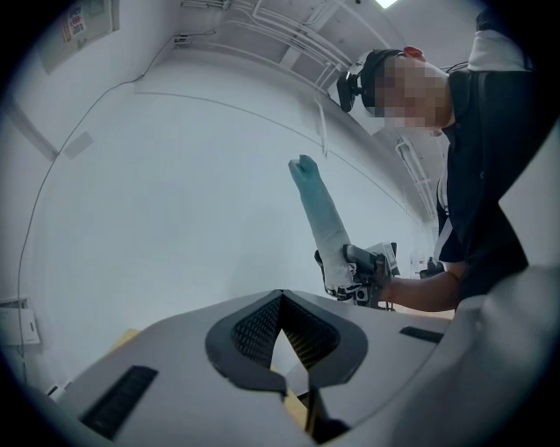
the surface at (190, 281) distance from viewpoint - 48.6 cm
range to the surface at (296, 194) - 83.2 cm
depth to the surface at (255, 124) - 81.1 cm
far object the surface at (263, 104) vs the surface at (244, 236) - the surface at (263, 104)
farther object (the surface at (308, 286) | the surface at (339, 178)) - the surface at (339, 178)
